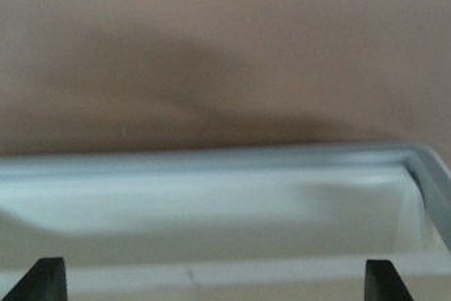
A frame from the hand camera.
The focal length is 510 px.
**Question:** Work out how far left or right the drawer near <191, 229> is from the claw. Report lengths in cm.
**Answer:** left 2.3

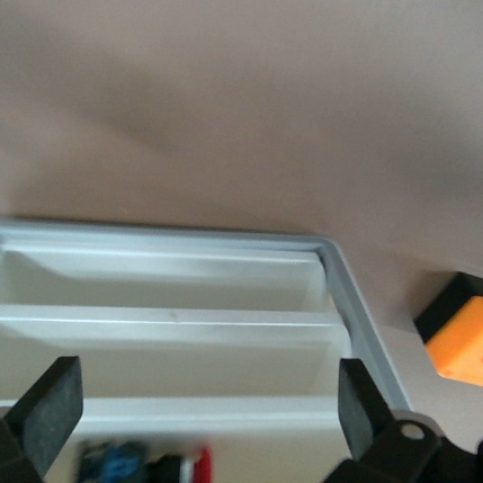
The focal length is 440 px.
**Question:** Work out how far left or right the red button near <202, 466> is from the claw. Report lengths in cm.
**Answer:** left 1.1

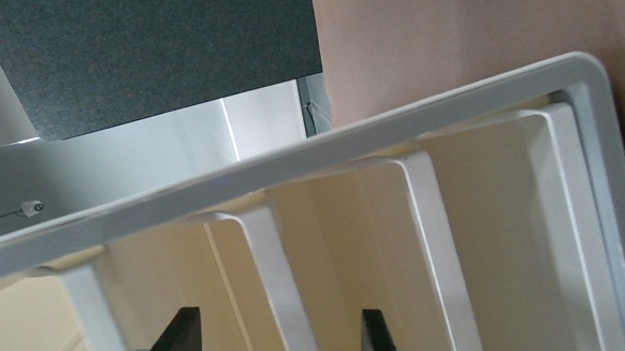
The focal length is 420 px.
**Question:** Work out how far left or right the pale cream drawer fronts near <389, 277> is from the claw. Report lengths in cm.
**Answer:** right 5.7

